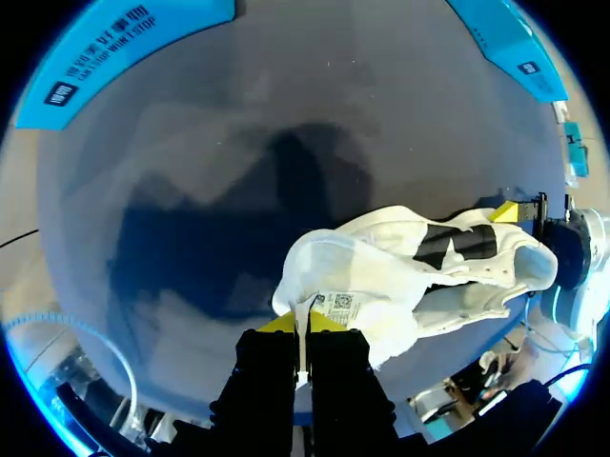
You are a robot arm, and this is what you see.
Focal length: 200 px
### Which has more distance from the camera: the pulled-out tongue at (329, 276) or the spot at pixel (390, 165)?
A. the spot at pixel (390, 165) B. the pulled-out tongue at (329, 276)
A

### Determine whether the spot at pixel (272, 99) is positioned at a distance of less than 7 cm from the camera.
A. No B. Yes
A

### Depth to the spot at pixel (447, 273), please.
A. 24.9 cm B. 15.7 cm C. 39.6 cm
B

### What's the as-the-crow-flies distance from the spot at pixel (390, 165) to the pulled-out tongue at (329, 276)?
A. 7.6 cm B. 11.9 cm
B

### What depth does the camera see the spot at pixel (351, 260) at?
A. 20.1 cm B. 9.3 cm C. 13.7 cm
C

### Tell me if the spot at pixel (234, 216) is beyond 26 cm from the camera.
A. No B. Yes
A

